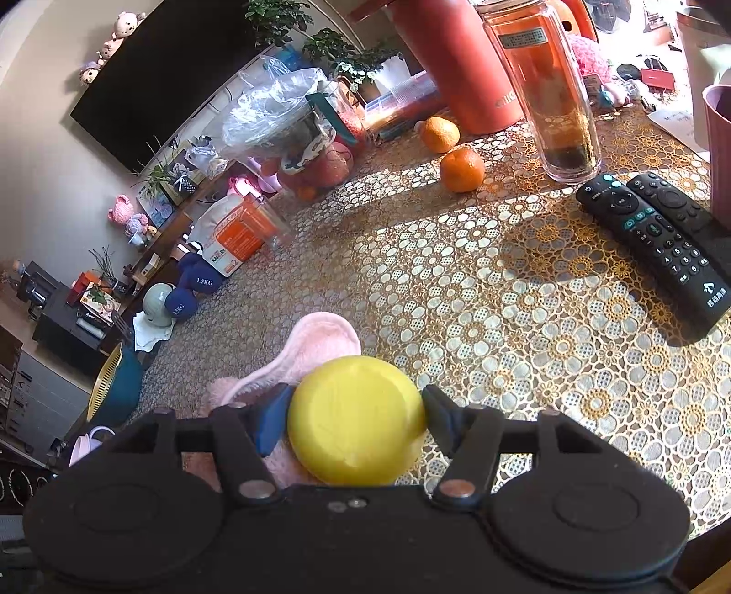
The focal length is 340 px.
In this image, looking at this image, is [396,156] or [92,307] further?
[92,307]

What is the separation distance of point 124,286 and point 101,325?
38.5 centimetres

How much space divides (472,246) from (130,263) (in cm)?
248.5

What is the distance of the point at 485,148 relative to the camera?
1.185 feet

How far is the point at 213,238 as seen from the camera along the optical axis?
1.786 ft

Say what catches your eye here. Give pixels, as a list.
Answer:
- towel (315, 343)

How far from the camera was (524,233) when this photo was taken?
26.2 centimetres

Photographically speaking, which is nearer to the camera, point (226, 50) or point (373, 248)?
point (373, 248)

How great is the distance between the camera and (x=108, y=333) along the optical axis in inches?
80.21

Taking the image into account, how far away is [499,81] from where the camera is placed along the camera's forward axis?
31.2 centimetres

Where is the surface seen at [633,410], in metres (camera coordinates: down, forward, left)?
(0.057, 0.144, -0.160)

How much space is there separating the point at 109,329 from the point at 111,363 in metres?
1.893

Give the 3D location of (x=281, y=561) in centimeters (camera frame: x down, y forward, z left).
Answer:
(3.7, 3.9, 1.1)

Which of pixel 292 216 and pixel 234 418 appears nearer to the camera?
pixel 234 418

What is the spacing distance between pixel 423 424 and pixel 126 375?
0.658 m

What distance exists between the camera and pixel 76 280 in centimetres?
203.3

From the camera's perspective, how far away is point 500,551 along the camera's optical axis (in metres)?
0.040

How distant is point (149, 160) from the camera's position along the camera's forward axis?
1.607 meters
